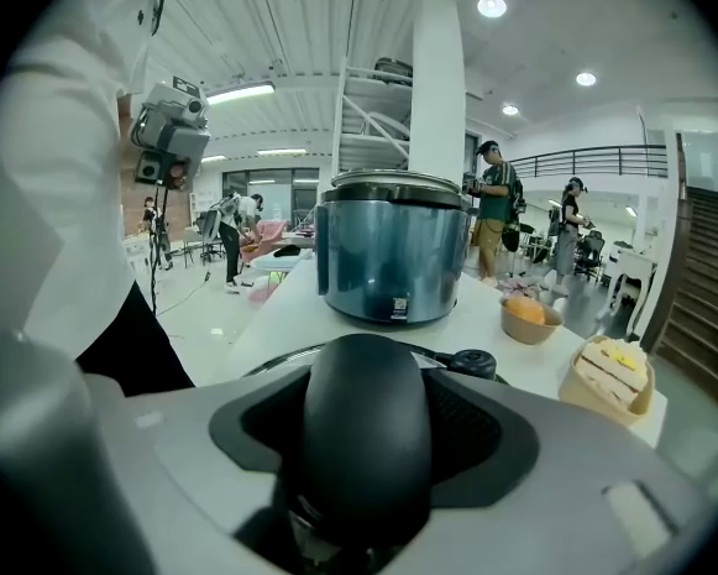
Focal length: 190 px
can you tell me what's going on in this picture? a wide view over a gripper shows a shiny blue pot and two bowls of food on a white table, with several people around a bright room behind it.
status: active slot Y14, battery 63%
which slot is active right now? the active slot is Y14.
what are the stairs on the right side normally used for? walking up or down between floors
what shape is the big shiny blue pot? roughly cylindrical
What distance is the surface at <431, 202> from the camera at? about 19.1cm
